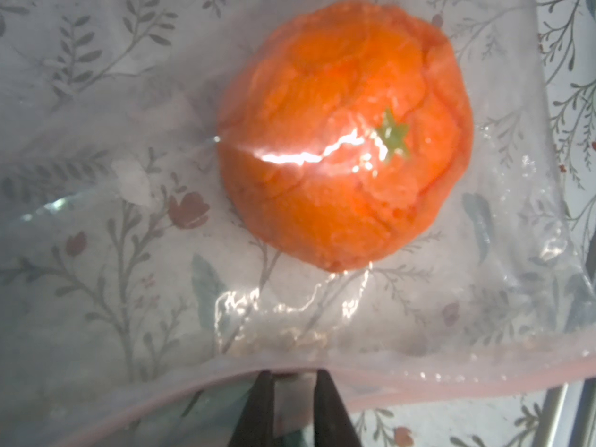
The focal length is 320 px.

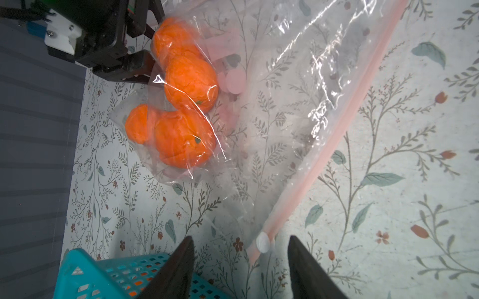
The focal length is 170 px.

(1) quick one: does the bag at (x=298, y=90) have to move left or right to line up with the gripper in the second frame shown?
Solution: left
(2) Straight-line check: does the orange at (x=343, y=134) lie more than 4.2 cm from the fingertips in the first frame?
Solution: yes
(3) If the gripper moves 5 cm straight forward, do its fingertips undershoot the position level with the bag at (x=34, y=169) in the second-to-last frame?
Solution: no
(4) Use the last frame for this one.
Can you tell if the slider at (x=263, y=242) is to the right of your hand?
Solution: yes
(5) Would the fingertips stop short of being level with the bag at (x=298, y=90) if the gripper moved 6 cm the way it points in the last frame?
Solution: yes
